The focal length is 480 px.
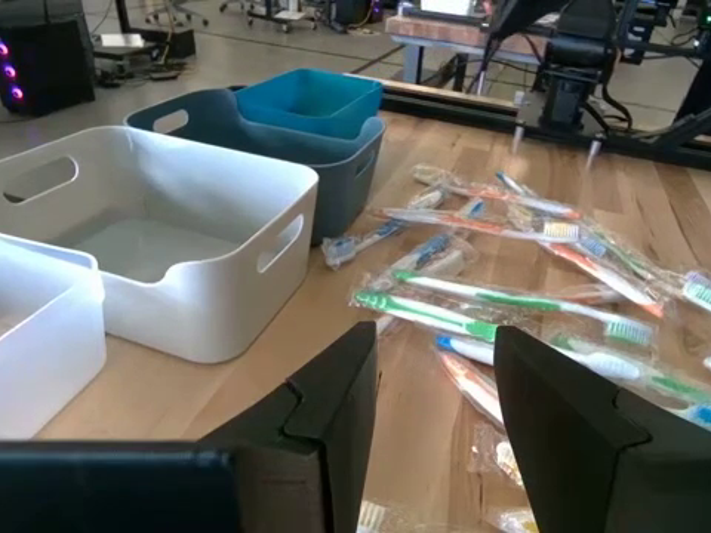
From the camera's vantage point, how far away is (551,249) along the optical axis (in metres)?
0.426

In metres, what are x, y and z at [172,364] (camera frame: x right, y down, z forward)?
(-0.111, 0.060, 0.302)

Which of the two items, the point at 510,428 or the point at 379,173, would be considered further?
the point at 379,173

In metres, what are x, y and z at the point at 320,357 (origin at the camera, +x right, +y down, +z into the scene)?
(-0.006, 0.017, 0.088)

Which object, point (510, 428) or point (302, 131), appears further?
point (302, 131)

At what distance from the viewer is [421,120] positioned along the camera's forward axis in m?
0.737

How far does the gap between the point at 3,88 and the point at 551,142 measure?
149.70 inches

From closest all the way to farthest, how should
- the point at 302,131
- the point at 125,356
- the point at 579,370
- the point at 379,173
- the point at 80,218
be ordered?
the point at 579,370 < the point at 125,356 < the point at 80,218 < the point at 302,131 < the point at 379,173

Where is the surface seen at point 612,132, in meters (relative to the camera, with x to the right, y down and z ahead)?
(0.372, -0.194, 0.665)

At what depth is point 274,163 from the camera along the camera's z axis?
361 millimetres

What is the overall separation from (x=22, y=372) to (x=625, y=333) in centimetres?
36.1

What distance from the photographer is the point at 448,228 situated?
17.76 inches

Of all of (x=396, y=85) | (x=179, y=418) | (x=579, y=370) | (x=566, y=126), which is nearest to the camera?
(x=579, y=370)

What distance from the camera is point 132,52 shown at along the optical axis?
4172 mm

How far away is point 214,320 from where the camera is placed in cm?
27.9

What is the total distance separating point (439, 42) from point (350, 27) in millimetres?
4220

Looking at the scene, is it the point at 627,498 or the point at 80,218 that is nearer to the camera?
the point at 627,498

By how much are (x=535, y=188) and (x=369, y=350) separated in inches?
20.15

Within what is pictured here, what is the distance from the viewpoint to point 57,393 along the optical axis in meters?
0.263

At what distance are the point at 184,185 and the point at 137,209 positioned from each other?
0.060 meters

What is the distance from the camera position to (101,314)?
28.1cm

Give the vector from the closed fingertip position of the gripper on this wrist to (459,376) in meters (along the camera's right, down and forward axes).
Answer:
(0.045, 0.048, 0.182)

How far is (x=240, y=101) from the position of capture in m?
0.528

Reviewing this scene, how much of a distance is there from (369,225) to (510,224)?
13.9 centimetres

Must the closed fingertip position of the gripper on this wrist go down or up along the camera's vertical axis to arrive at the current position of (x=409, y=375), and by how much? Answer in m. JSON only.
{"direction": "down", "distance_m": 0.048}

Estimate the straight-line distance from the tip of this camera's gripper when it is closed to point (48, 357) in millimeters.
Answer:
222

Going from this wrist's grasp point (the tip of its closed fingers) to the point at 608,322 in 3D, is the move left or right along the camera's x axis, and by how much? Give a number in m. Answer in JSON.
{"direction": "right", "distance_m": 0.166}
